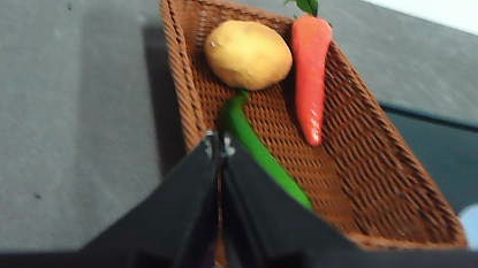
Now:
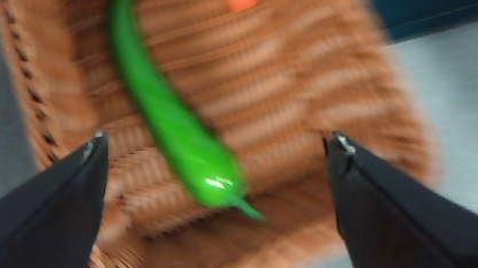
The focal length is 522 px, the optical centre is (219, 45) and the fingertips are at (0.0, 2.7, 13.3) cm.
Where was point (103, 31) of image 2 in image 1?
[218, 122]
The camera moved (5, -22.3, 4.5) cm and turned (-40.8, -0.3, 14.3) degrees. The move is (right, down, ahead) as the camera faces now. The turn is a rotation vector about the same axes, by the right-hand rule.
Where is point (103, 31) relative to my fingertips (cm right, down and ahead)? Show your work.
Match in image 1: (218, 122)
Lens distortion: small
With the camera's turn undone = (218, 122) rotated by (40.8, 0.3, -14.3) degrees = (190, -285)
Shift in y = -285 - 31 = -316 px
Pixels from centre = -285 - 45 = -330 px
Depth = (focal length * move down - pixels from centre * move ahead) / shift = (522 * (-22.3) - (-330) * 4.5) / (-316) = (-11640.6 - (-1485)) / (-316) = -10155.6 / (-316) = 32.1 cm
Right of the camera = (x - centre x) * depth / focal length = (103 - 219) * 32.1 / 522 = -7.1 cm
Down from the camera = (y - centre y) * depth / focal length = (31 - 45) * 32.1 / 522 = -0.9 cm
Offset = (right, down, depth) - fingertips = (-7.1, -0.9, 32.1) - (0.0, 2.7, 13.3) = (-7.1, -3.6, 18.8) cm
Is that point where the fingertips would close? no
